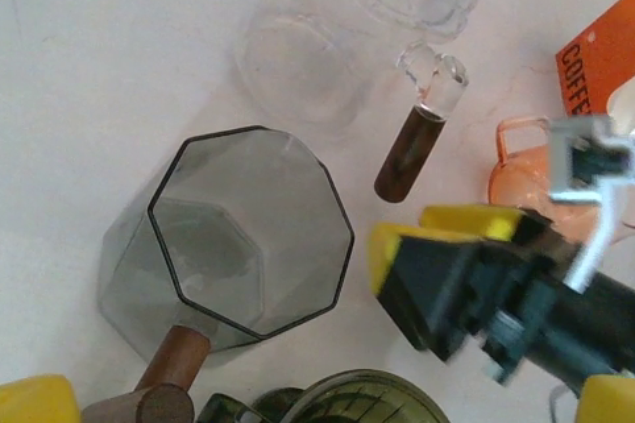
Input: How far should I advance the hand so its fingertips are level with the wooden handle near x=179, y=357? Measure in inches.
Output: 2.7 inches
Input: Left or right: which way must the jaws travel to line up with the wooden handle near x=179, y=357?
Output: left
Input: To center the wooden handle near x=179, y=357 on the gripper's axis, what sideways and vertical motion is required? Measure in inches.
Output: left 2.0 inches, then down 2.1 inches
